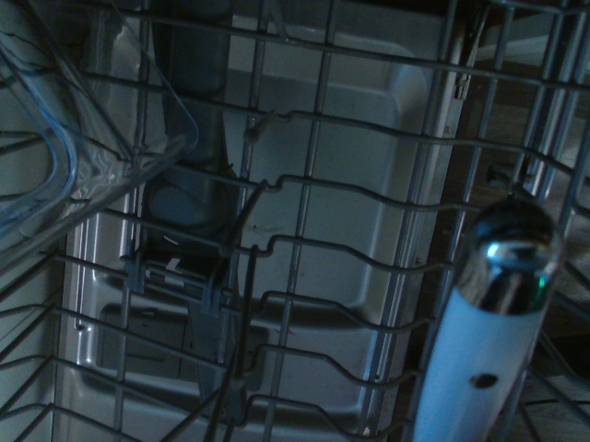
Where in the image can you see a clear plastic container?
(65,175)

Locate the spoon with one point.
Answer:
(489,321)

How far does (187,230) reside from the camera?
0.267m

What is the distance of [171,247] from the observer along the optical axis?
28.2cm

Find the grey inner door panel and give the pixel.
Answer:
(368,184)
